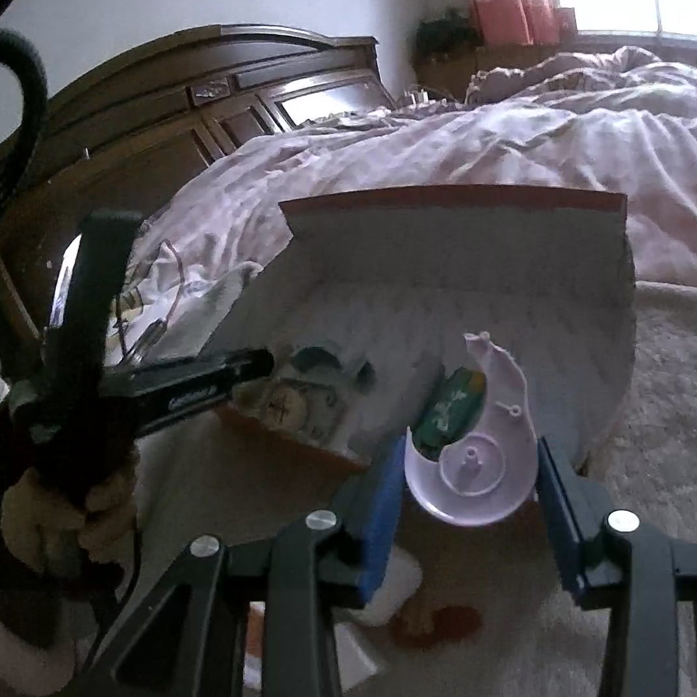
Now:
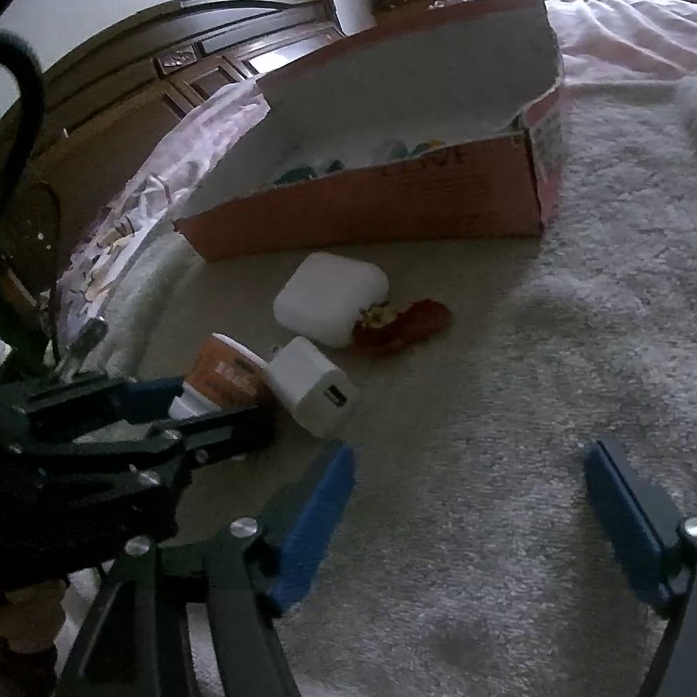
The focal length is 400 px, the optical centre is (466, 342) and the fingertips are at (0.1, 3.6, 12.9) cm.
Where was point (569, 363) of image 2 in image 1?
[574, 681]
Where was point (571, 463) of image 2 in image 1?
out of view
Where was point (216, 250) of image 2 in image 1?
[235, 423]
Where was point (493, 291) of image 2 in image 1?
[524, 606]
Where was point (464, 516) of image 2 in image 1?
out of view
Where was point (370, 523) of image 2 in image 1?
out of view
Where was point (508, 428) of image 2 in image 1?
out of view
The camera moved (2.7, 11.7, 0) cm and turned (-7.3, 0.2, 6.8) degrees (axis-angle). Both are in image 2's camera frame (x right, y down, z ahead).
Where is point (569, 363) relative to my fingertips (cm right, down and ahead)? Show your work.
In image 1: (574, 681)
Lens distortion: too large to triangulate
Depth ≈ 13.9 cm
Right of the camera = (x - centre x) · depth / focal length = (569 - 466) · 13.9 / 400 = 3.6 cm
Down from the camera = (y - centre y) · depth / focal length = (363 - 342) · 13.9 / 400 = 0.7 cm
Offset = (right, down, depth) - fingertips = (3.6, 0.7, 13.9) - (0.1, 3.6, 12.9) = (3.5, -2.9, 1.0) cm
Would the fingertips close on that exact spot? no
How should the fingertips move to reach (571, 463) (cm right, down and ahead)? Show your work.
In image 1: out of view, so can't triangulate
Depth ≈ 12.0 cm
Right of the camera ≈ 3.3 cm
Down from the camera ≈ 3.8 cm
Offset = (right, down, depth) - fingertips = (3.3, 3.8, 12.0) - (0.1, 3.6, 12.9) = (3.2, 0.2, -0.9) cm
Would the fingertips close on that exact spot? maybe
